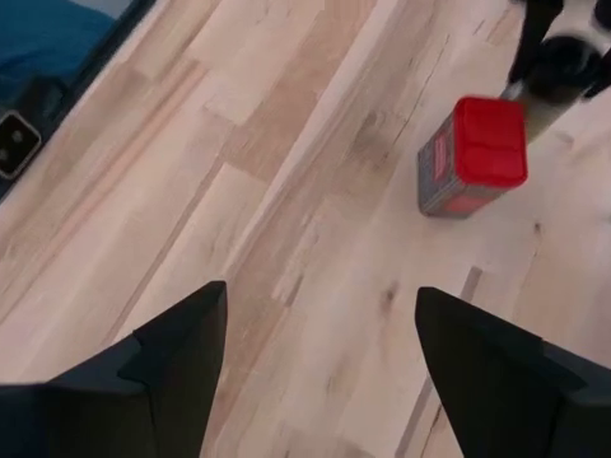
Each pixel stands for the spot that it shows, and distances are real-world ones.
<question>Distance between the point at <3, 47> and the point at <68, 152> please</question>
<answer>roughly 33.2 centimetres</answer>
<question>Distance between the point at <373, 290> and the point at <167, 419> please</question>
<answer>roughly 27.7 centimetres</answer>
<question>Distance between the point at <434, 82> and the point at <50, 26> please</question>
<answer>roughly 50.6 centimetres</answer>
